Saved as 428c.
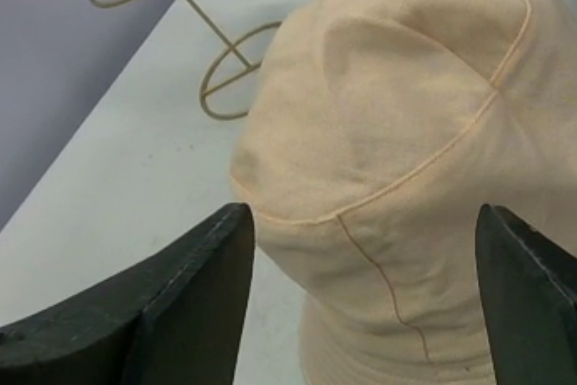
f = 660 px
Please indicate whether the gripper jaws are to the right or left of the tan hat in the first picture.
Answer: Left.
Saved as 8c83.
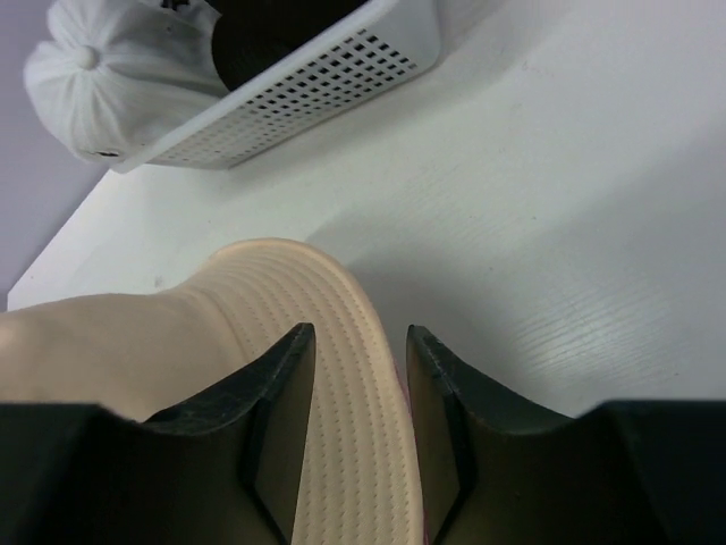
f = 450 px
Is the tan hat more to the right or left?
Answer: Left.
